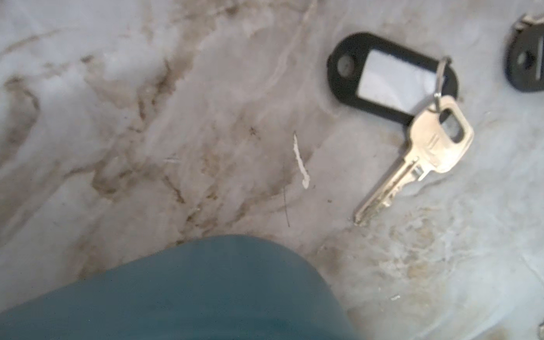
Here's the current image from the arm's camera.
Estimate the camera's range to point (58,176). 3.6 in
What's the depth of point (343,157) in this frame? 3.8 in
what is distance of point (526,243) to the camera 4.1 in
what is distance of point (480,335) to the camera 4.3 in
So how far is point (343,157) from point (480,335)? 4.0 in
Give the depth of point (424,36) relative to the camera. 3.6 in
